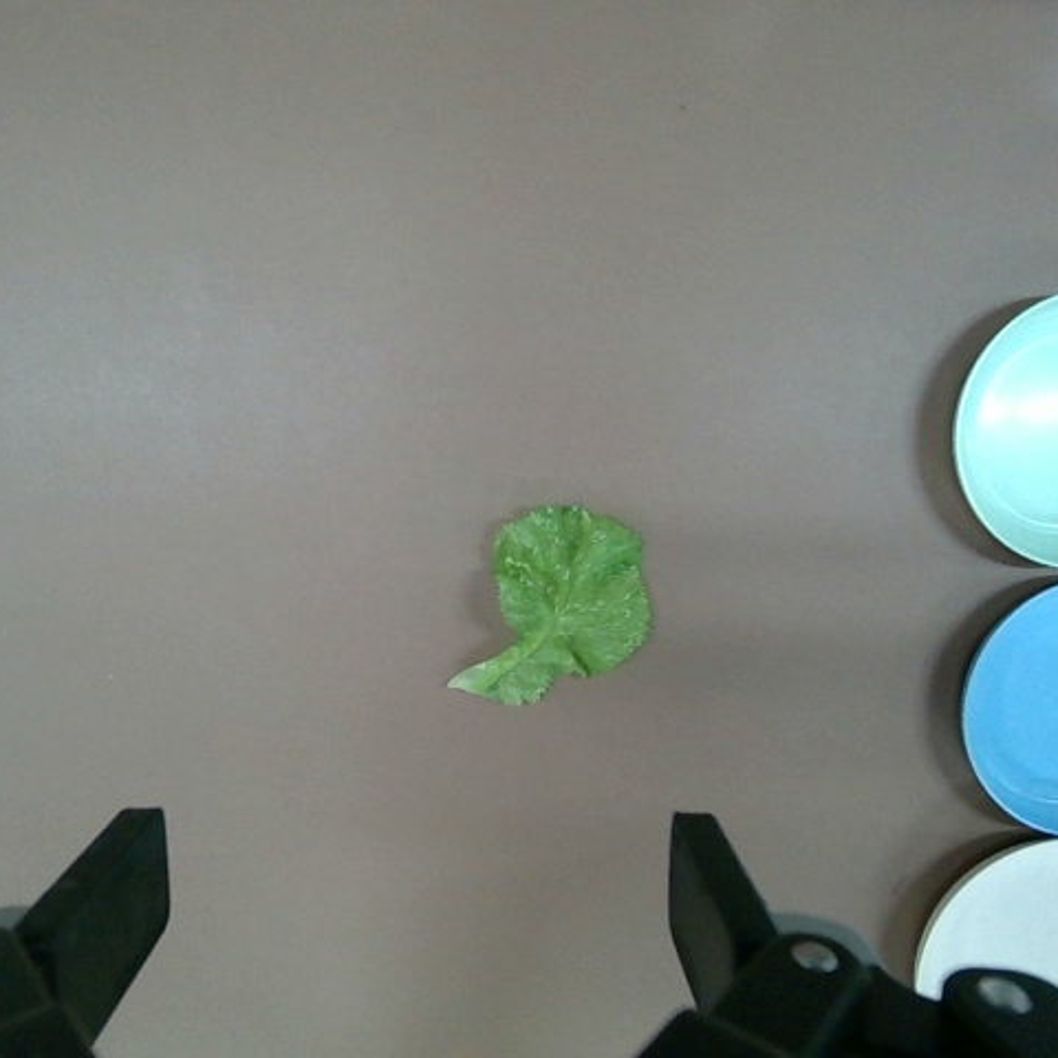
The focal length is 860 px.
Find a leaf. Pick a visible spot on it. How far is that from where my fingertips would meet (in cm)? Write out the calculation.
Where the fingertips would meet: pixel (418, 861), depth: about 16.4 cm
Leaf: pixel (576, 605), depth: about 61.5 cm
Forward = object depth - fingertip depth = 61.5 - 16.4 = 45.1 cm
Right of the fingertips: about 8.5 cm
Down from the fingertips: about -1.4 cm
Straight-line distance = sqrt(forward^2 + right^2 + down^2) = sqrt(45.1^2 + 8.5^2 + (-1.4)^2) = 45.9 cm
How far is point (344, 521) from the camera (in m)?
0.615
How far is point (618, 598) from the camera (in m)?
0.617
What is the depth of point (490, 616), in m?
0.626
